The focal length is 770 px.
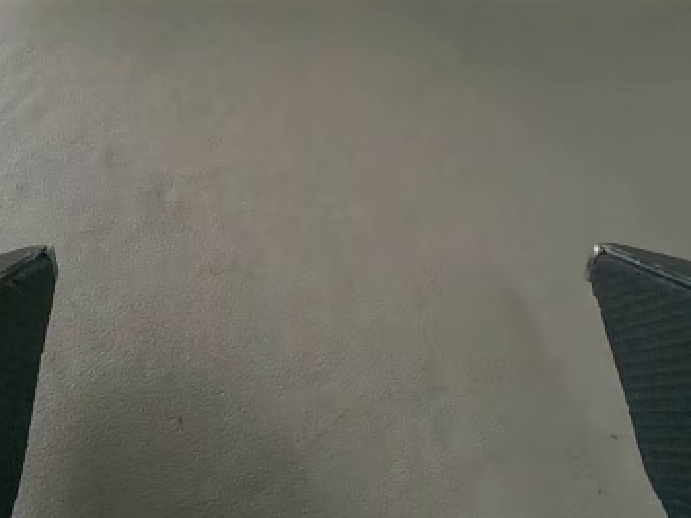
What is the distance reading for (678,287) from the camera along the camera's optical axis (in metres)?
0.087

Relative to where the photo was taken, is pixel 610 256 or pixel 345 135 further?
pixel 345 135

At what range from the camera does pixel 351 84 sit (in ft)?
0.493

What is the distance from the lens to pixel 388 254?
0.423ft

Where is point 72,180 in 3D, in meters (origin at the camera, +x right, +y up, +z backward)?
(-0.045, 0.013, -0.122)

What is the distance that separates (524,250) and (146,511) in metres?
0.076

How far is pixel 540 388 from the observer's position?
0.119 meters

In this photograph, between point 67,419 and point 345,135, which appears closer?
point 67,419

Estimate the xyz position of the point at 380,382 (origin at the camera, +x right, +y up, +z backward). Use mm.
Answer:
(5, -18, -115)

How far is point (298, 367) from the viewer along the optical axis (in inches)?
4.46

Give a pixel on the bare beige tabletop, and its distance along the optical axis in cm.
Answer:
(296, 131), 14.0 cm

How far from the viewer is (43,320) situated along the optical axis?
0.094 meters

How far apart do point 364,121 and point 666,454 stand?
8.0 centimetres

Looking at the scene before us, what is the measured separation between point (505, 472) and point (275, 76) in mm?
82

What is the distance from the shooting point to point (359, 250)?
0.420ft

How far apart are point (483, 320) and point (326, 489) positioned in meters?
0.039

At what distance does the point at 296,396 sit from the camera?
0.110 m
